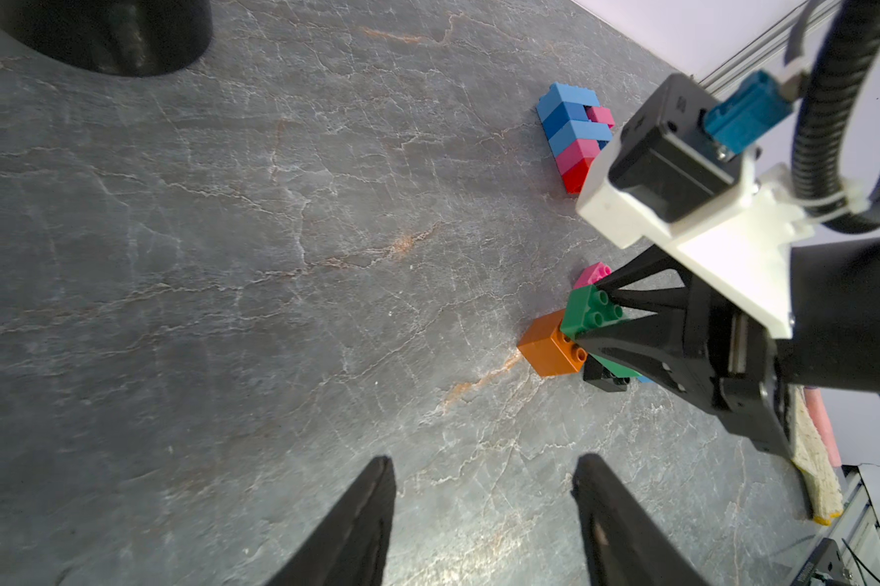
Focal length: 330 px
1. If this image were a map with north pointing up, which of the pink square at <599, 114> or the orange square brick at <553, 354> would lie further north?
the pink square
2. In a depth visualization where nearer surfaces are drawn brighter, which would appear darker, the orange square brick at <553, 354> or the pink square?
the pink square
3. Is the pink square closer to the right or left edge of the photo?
right
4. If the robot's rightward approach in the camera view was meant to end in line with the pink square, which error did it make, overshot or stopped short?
stopped short
